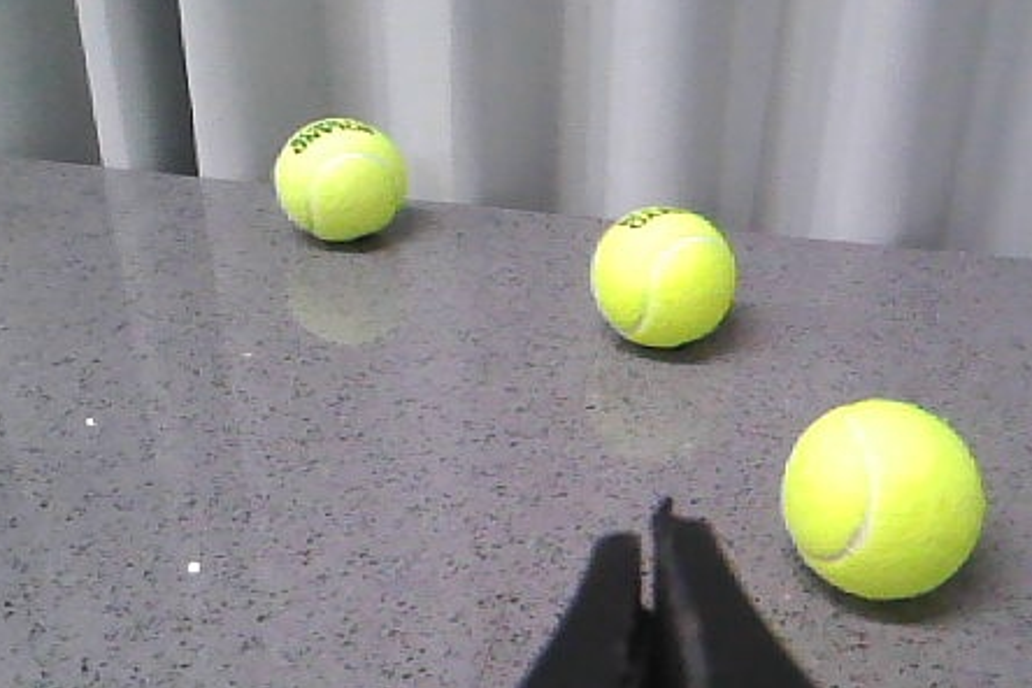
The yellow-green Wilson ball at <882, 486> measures 0.066 meters across.
